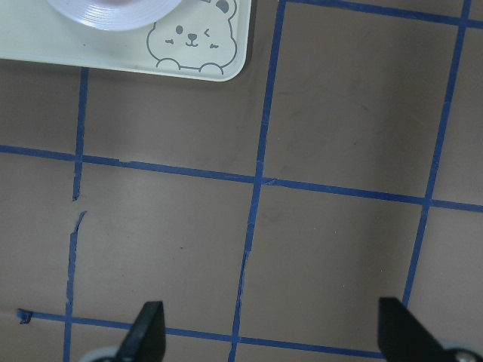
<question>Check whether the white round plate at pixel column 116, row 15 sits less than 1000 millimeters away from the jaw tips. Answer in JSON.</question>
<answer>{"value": true}</answer>
